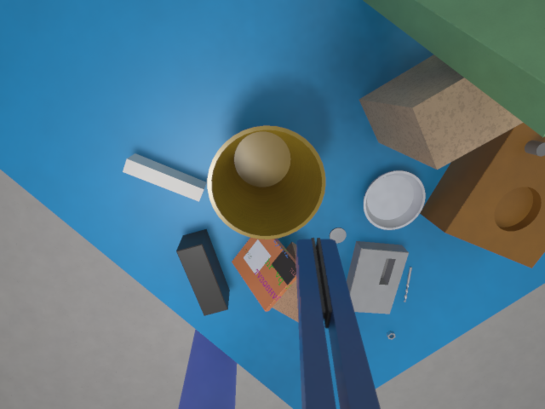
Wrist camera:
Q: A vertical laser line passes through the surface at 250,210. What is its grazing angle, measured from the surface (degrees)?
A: 9°
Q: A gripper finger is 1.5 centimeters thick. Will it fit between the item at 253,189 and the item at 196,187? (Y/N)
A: Y
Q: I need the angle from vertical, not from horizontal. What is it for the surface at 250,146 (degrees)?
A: 90°
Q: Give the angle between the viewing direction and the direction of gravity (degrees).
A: 21°
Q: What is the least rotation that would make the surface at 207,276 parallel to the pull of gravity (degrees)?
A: 90°
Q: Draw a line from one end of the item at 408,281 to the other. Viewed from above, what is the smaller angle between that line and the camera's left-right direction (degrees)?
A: 90°
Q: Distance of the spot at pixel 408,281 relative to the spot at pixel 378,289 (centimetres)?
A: 4.7 centimeters
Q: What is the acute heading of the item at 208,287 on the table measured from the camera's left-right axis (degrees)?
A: 75°
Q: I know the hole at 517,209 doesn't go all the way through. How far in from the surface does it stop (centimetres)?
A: 1.0 centimeters
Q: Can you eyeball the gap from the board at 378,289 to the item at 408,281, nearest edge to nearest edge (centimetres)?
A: 1.7 centimeters
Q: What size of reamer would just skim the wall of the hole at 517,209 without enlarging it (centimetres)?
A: 4.8 centimeters
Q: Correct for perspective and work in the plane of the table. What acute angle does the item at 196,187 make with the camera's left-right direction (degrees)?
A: 25°
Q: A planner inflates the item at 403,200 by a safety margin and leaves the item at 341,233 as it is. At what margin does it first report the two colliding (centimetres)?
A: 3.0 centimeters
